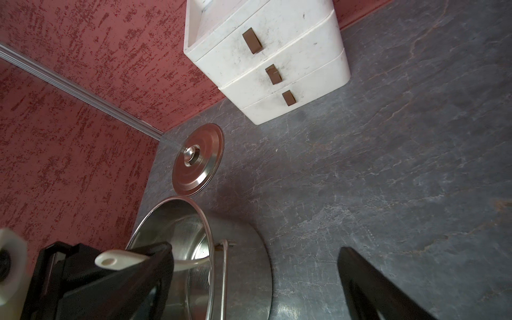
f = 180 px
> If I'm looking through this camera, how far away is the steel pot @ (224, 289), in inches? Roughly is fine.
8
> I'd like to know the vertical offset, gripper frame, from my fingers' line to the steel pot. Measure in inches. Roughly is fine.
down 5
